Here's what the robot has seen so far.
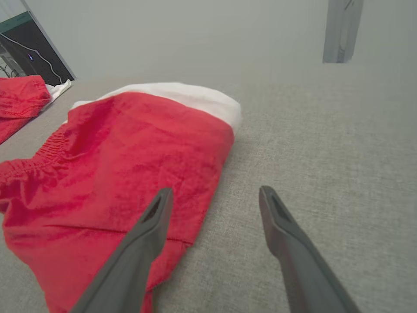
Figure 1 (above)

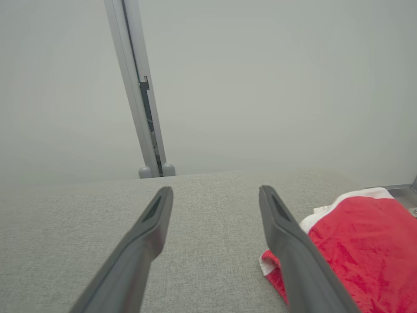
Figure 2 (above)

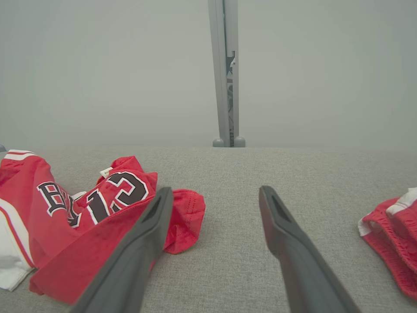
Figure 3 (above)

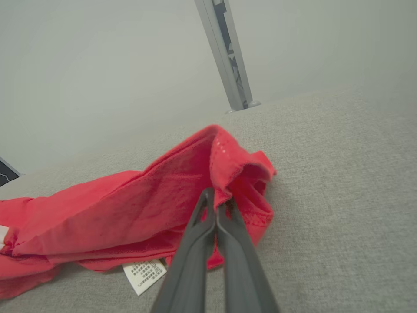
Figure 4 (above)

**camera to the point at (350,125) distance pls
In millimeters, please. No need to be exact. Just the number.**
209

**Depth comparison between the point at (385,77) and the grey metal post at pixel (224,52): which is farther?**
grey metal post at pixel (224,52)

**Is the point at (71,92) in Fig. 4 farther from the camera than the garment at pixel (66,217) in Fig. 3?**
Yes

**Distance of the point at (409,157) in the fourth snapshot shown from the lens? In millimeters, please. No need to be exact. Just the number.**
155

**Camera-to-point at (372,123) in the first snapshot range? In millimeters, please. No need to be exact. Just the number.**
172

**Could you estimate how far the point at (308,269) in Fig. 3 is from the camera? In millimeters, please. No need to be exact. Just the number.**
61

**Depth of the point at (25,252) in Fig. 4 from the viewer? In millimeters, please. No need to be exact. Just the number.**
169

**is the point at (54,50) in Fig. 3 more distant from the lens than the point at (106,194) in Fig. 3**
Yes

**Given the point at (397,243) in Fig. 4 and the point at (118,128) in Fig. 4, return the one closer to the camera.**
point at (397,243) in Fig. 4

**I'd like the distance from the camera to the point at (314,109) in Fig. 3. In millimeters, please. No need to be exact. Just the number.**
652

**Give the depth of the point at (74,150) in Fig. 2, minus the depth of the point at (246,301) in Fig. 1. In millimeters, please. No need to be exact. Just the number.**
549

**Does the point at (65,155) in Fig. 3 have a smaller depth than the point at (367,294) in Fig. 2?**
No

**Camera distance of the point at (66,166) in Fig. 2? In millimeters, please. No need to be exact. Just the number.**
672

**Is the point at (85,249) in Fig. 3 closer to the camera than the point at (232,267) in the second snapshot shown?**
Yes

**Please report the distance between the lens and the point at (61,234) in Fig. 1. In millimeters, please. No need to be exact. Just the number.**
120

